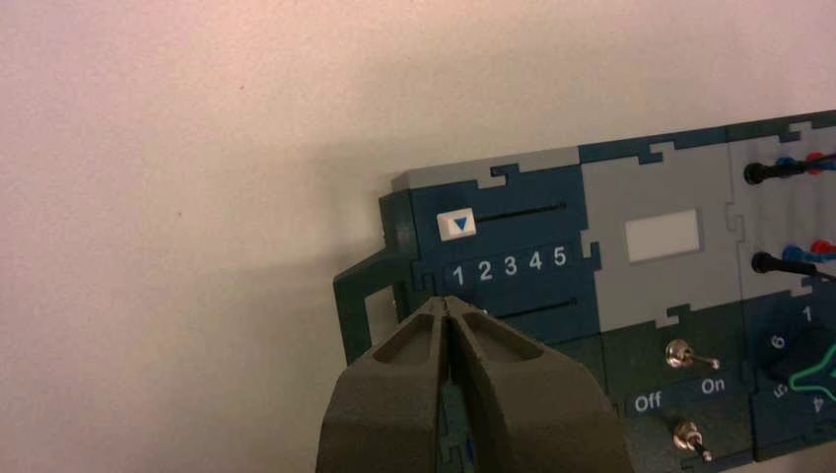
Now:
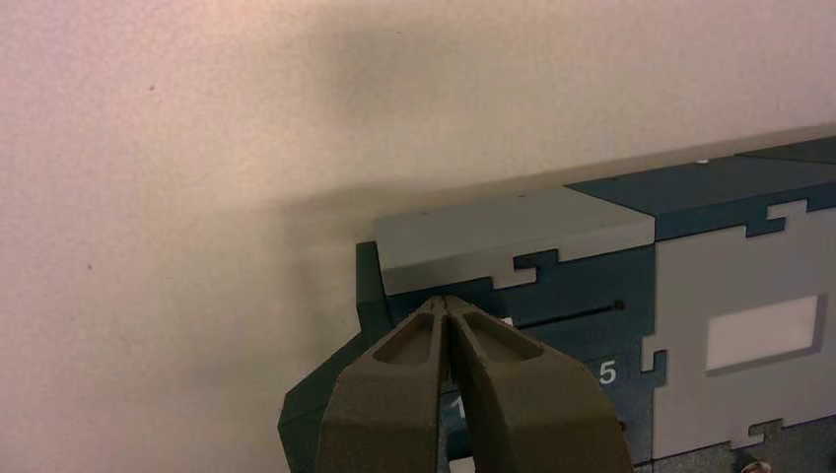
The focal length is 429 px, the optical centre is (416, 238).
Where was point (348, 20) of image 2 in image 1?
[376, 49]
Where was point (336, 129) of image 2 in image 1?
[365, 120]
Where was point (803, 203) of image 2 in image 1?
[672, 143]
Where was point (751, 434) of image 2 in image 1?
[669, 315]
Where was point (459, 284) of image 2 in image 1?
[456, 183]
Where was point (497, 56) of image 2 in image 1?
[475, 75]
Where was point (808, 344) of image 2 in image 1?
[697, 246]
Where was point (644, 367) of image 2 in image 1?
[584, 254]
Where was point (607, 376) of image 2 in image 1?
[560, 259]
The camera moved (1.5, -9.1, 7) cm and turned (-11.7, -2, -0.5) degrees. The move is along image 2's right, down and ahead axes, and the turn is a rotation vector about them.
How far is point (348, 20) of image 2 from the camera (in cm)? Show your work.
Match in image 1: (376, 49)
Lens distortion: small
Without the rotation = (376, 49) rotated by (11.7, 2, 0.5) degrees = (389, -67)
Shift in y = -67 − 20 = -87 px
Pixels from centre = -67 − 238 = -305 px
Depth = (focal length × move down − pixels from centre × move ahead) ÷ shift = (429 × (-9.1) − (-305) × 7) ÷ (-87) = (-3903.9 − (-2135)) ÷ (-87) = -1768.9 ÷ (-87) = 20.3 cm
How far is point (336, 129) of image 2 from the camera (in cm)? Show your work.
Match in image 1: (365, 120)
Lens distortion: small
Without the rotation = (365, 120) rotated by (11.7, 2, 0.5) degrees = (378, 19)
Shift in y = 19 − 129 = -110 px
Pixels from centre = 19 − 238 = -219 px
Depth = (focal length × move down − pixels from centre × move ahead) ÷ shift = (429 × (-9.1) − (-219) × 7) ÷ (-110) = (-3903.9 − (-1533)) ÷ (-110) = -2370.9 ÷ (-110) = 21.6 cm
